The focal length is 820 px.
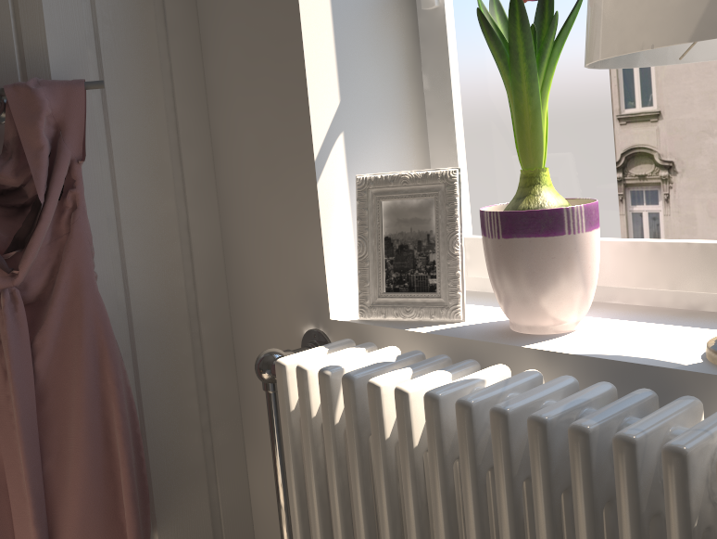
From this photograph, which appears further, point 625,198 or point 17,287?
point 17,287

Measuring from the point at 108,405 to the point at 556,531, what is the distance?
2.58ft

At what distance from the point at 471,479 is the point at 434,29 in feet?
2.54

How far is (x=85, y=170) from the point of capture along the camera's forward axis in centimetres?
132

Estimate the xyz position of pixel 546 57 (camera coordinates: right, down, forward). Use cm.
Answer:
(24, -27, 104)

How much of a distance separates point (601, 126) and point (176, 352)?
0.81 metres

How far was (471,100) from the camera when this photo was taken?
134 centimetres

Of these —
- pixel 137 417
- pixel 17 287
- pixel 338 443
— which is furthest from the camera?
pixel 137 417

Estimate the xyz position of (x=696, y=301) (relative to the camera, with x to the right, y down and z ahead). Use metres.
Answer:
(0.46, 0.04, 1.14)

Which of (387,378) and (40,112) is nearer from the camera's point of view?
(387,378)

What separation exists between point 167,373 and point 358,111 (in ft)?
1.86

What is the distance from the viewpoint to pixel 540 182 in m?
1.08

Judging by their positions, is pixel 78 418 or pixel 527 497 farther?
pixel 78 418

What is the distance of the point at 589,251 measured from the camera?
41.7 inches

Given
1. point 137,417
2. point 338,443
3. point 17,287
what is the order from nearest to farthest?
point 338,443 → point 17,287 → point 137,417

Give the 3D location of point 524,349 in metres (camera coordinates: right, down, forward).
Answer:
(0.21, 0.10, 1.03)

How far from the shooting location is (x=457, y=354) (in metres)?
1.12

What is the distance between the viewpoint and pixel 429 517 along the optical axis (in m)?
1.03

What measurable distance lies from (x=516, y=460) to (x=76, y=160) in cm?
82

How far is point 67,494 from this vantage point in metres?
1.34

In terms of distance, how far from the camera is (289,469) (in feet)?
3.84

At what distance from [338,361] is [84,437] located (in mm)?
471

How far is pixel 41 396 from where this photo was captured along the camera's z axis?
1.33 m
